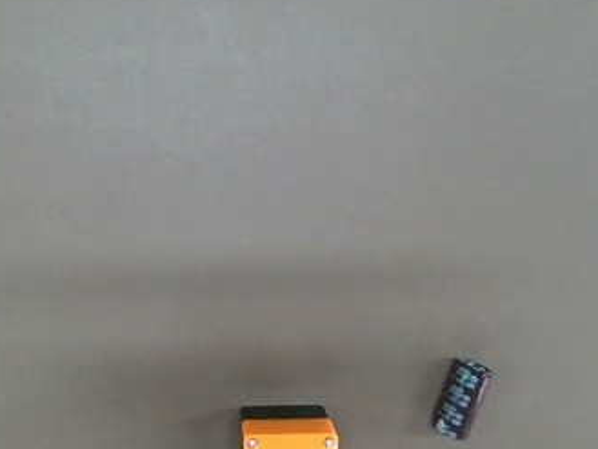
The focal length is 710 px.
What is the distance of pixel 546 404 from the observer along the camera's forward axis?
623 mm

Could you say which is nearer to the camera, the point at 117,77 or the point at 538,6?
the point at 117,77

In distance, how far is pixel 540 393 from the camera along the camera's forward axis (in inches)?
24.46

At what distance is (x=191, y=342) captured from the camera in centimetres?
57.8

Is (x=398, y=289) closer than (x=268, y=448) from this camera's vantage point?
No

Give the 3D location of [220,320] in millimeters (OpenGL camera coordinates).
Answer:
(-65, -80, -580)

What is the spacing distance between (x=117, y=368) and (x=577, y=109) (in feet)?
1.413

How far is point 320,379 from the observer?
0.596 metres

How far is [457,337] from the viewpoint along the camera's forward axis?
23.88 inches

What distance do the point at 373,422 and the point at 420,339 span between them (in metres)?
0.082

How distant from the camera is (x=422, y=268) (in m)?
0.597

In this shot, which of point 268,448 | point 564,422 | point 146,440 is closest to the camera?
point 268,448

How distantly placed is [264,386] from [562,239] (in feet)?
0.903

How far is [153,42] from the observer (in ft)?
1.806

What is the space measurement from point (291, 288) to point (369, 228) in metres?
0.081

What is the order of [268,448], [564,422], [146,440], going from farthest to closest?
[564,422] → [146,440] → [268,448]

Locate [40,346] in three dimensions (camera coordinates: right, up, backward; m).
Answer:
(-0.215, -0.102, -0.563)

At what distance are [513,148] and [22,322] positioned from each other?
0.427 m

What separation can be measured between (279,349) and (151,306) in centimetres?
11.2

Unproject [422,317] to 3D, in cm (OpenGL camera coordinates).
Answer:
(10.2, -7.8, -60.1)

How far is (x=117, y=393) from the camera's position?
575 mm

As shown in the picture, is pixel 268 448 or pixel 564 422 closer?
pixel 268 448

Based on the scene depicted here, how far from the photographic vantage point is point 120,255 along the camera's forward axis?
1.850ft
